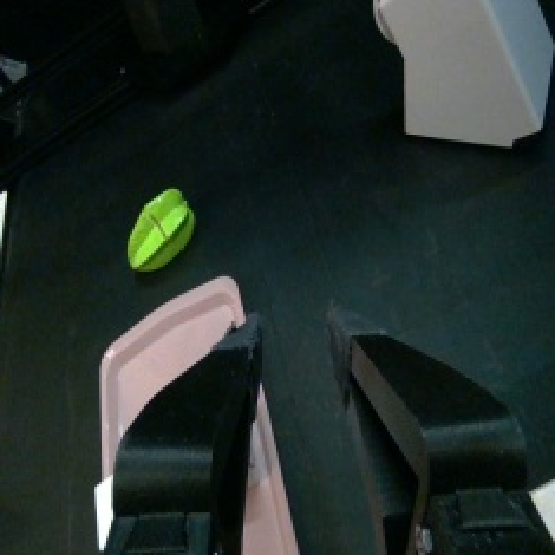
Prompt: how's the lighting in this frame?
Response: It's pretty dim, with much of the scene dark.

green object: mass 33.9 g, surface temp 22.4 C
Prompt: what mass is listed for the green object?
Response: Its listed mass is 33.9 g.

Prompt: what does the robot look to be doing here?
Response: Probably a tabletop pick-and-place

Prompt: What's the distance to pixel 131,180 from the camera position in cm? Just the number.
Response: 46

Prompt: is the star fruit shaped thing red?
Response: No, it's bright green.

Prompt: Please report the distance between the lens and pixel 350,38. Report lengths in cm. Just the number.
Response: 43

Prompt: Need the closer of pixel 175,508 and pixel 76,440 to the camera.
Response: pixel 175,508

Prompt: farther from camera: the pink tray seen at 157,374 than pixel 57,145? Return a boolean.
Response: False

